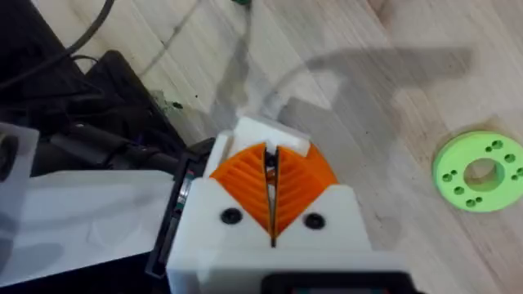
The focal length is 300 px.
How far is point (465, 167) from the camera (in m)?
0.318
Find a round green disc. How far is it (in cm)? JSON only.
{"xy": [484, 196], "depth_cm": 32.1}
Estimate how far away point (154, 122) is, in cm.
40.4
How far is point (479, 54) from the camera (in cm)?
30.8
